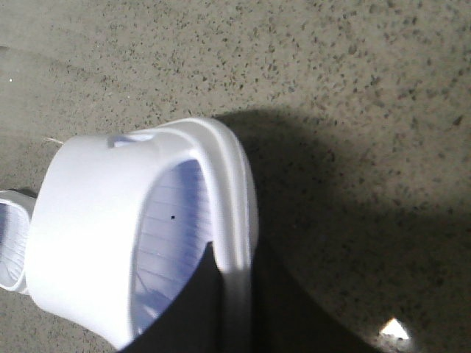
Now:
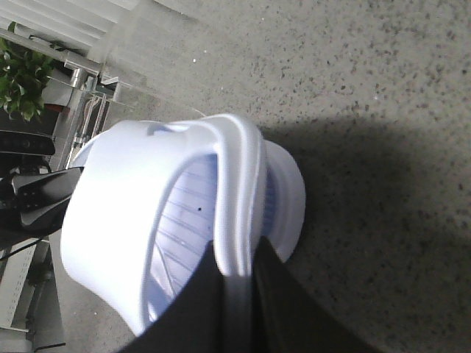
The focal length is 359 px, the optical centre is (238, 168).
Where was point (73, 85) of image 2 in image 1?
out of view
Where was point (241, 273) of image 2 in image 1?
moved
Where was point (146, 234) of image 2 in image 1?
moved
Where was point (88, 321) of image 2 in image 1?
out of view
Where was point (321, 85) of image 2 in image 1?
[88, 71]
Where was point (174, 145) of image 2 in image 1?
moved
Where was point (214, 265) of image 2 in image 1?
on the gripper
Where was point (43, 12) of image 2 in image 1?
out of view
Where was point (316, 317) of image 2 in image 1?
on the gripper
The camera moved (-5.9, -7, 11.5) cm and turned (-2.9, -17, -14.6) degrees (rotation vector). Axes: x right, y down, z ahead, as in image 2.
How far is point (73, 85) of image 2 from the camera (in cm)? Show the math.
Match in image 1: out of view, so can't triangulate
Depth ≈ 99.9 cm
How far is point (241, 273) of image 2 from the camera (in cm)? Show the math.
Match in image 1: it moved, so can't triangulate
Depth ≈ 9.1 cm
